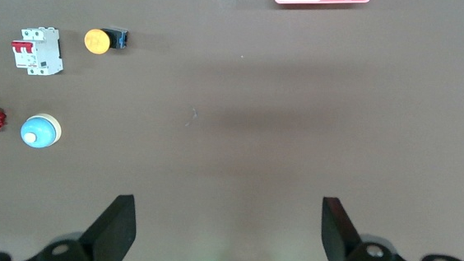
how wide would u say the yellow button at (x=96, y=39) is
I need it in cm. -> approx. 4.0 cm
